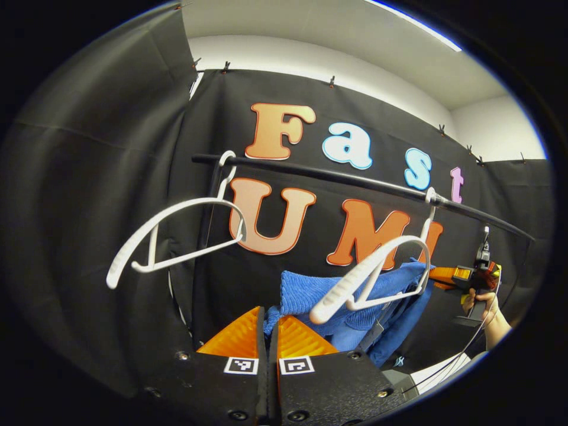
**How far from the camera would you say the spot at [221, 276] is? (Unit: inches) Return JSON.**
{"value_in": 29.1}

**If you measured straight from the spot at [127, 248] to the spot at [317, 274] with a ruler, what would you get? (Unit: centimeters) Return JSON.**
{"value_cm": 70.9}

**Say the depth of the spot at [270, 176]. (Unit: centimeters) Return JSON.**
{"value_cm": 69.4}

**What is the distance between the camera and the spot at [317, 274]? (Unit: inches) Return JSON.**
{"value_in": 28.6}

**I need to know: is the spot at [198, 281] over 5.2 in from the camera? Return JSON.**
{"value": true}

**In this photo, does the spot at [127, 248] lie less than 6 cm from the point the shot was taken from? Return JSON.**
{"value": false}

